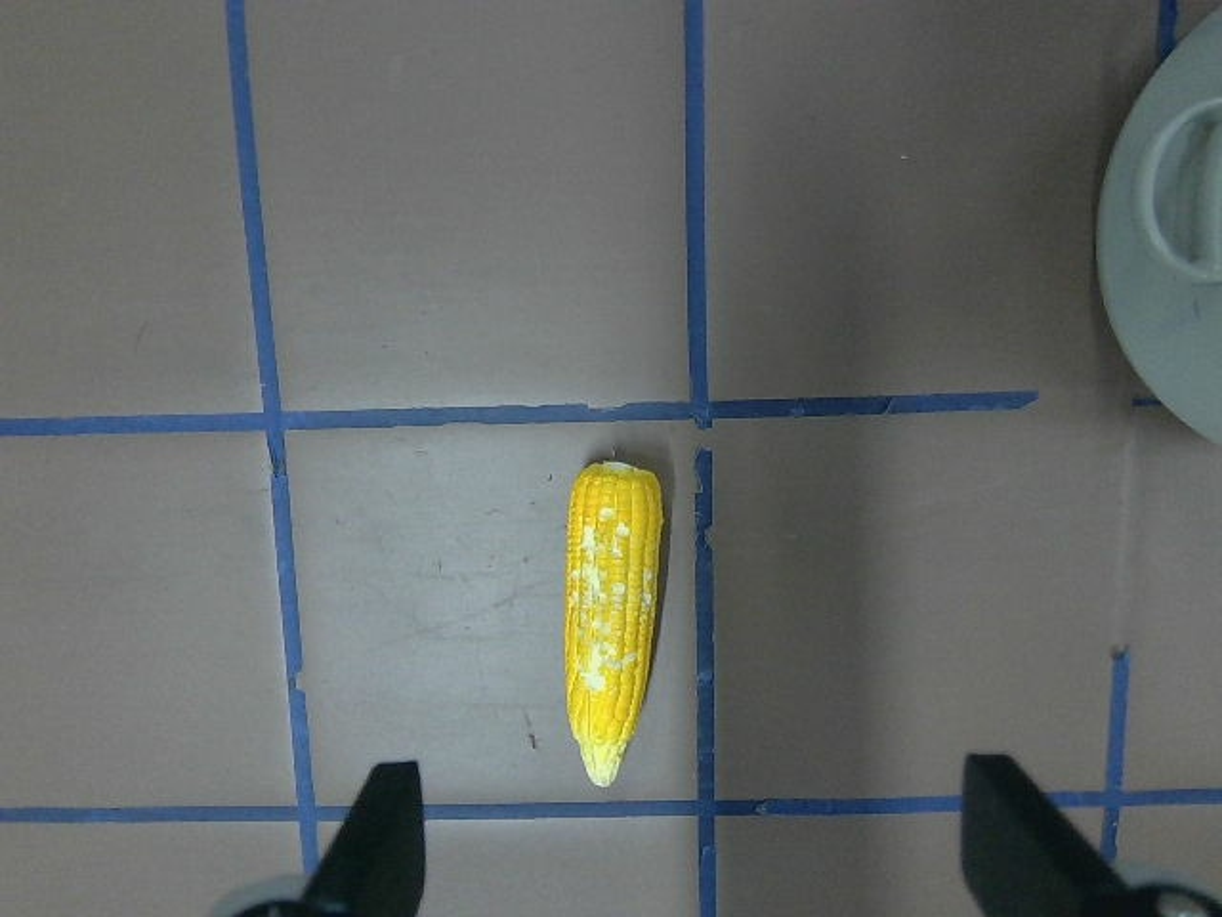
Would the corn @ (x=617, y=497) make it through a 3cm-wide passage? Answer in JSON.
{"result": false}
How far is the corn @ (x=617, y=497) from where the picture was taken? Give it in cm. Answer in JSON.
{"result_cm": 45.0}
